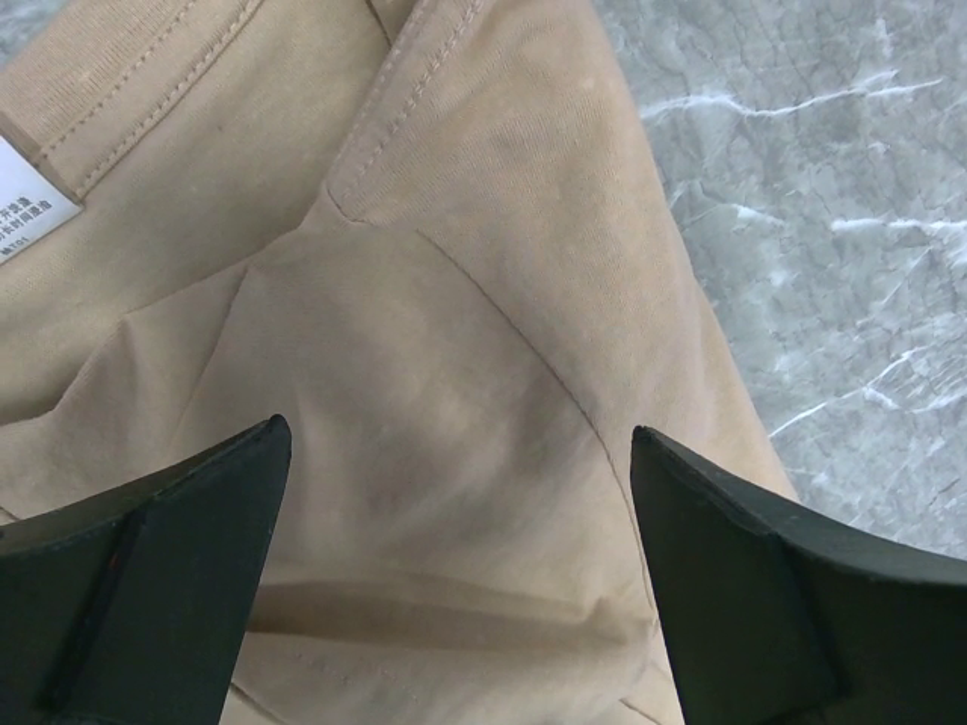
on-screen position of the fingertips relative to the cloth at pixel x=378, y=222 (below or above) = below
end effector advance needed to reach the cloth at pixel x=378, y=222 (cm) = 4.3
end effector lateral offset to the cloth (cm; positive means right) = -2.1
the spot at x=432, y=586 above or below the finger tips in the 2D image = below
